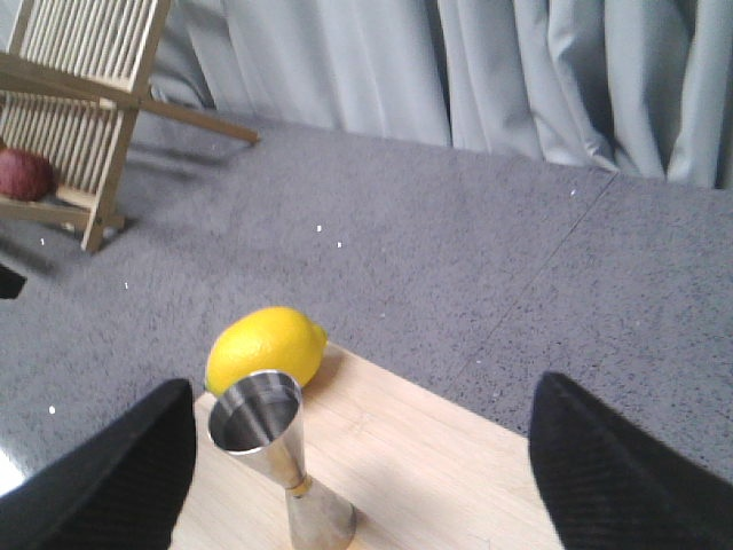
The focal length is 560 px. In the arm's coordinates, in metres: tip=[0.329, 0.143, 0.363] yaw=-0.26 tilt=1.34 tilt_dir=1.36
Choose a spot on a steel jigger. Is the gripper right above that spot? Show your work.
Steel jigger: at (255, 421)
Where the gripper would land: below the picture
Offset right in the picture ~ -0.090 m
Offset up in the picture ~ 0.114 m
Picture right, in the arm's axes = (cos(yaw), sin(yaw)) = (cos(-0.26), sin(-0.26)) = (0.966, -0.257)
Picture up, in the arm's axes = (-sin(yaw), cos(yaw)) = (0.257, 0.966)
Move = offset right * picture right + offset up * picture up = -0.090 * (0.966, -0.257) + 0.114 * (0.257, 0.966) = (-0.058, 0.133) m
Goal = tip + move = (0.329, 0.143) + (-0.058, 0.133) = (0.271, 0.276) m
Length of the move = sqrt((-0.058)**2 + 0.133**2) = 0.145 m
Lined up (within 0.02 m)? 0.145 >= 0.02, so no
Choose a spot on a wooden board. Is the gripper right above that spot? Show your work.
Wooden board: at (433, 476)
Where the gripper would land: below the picture
Offset right in the picture ~ -0.016 m
Offset up in the picture ~ 0.132 m
Picture right, in the arm's axes = (cos(yaw), sin(yaw)) = (cos(-0.26), sin(-0.26)) = (0.966, -0.257)
Picture up, in the arm's axes = (-sin(yaw), cos(yaw)) = (0.257, 0.966)
Move = offset right * picture right + offset up * picture up = -0.016 * (0.966, -0.257) + 0.132 * (0.257, 0.966) = (0.018, 0.132) m
Goal = tip + move = (0.329, 0.143) + (0.018, 0.132) = (0.347, 0.275) m
Length of the move = sqrt(0.018**2 + 0.132**2) = 0.133 m
Lined up (within 0.02 m)? 0.133 >= 0.02, so no
